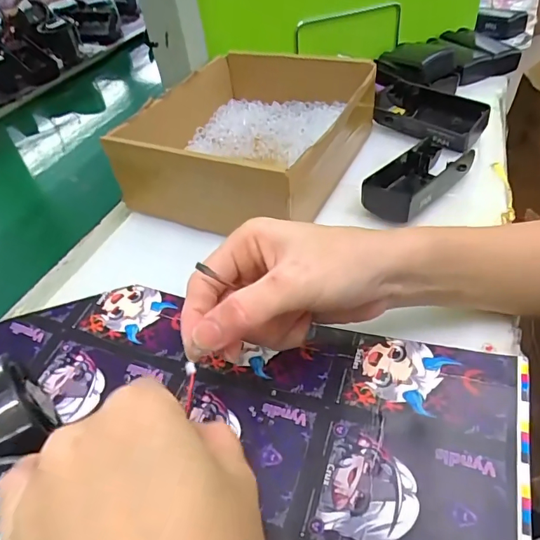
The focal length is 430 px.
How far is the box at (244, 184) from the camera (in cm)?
40.8
